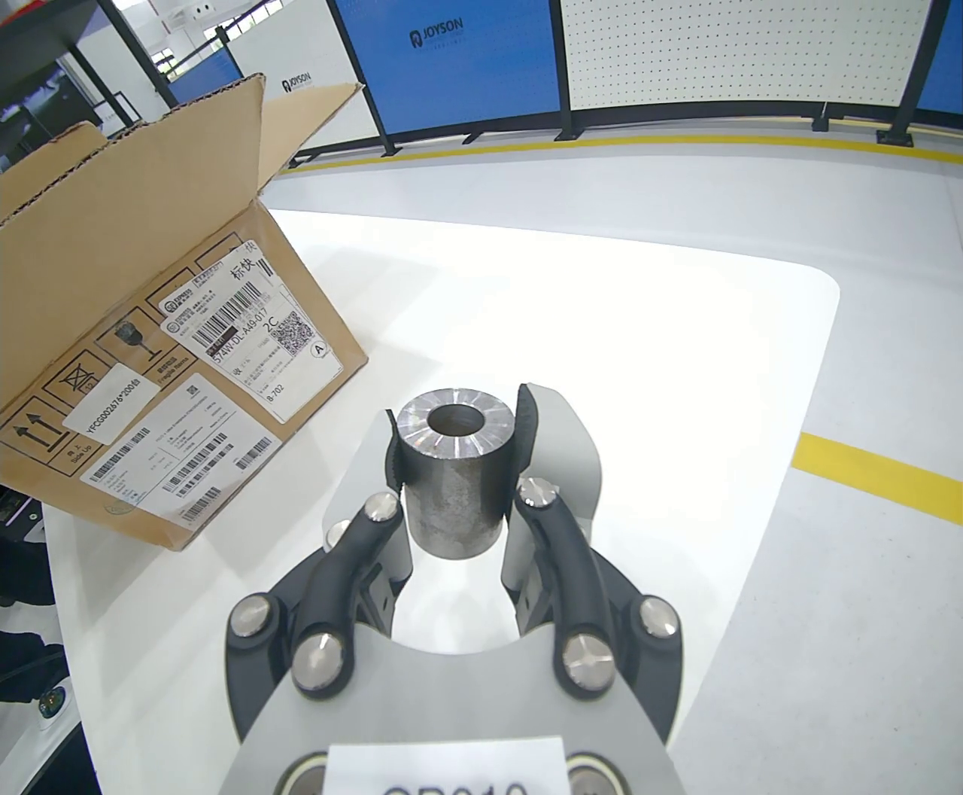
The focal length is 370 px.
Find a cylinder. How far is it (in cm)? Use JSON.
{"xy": [460, 459], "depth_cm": 10.1}
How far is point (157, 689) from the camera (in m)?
0.228
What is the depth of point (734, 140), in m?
1.542
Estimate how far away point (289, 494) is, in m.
0.289
